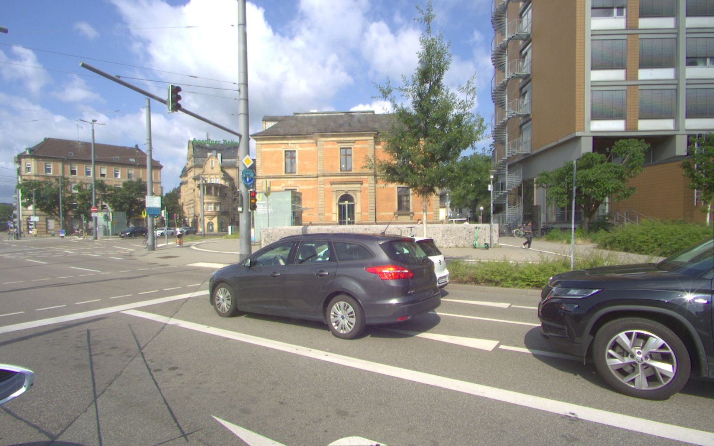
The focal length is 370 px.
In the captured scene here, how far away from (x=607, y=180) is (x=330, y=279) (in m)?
23.9

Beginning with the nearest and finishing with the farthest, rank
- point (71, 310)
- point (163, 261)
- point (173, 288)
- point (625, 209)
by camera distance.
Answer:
point (71, 310), point (173, 288), point (163, 261), point (625, 209)

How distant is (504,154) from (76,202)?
3349 inches

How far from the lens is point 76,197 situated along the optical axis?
3065 inches

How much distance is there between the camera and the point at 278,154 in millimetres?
40131

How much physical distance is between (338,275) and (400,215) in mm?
34802

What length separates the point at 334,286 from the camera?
17.0ft

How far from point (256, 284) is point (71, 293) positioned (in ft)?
20.5

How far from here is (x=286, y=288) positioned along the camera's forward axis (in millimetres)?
5672

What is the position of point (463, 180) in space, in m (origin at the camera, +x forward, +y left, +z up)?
(11.55, -3.35, 1.50)

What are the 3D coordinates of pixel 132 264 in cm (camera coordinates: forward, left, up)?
(1707, 1050, -158)

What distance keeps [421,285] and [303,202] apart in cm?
3564

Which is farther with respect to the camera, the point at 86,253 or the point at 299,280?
the point at 86,253

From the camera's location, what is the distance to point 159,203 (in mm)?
26417

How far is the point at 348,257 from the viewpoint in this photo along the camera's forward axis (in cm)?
651

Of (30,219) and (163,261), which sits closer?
(163,261)

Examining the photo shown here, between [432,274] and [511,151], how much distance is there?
34639 millimetres

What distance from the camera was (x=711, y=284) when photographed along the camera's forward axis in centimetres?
307

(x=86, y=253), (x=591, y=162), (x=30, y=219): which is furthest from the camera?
(x=30, y=219)

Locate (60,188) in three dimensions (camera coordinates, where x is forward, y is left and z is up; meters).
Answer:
(66.41, 54.06, 7.23)

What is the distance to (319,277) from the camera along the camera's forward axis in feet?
17.9

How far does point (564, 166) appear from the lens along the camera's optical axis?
95.9ft

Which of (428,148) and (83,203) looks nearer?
(428,148)
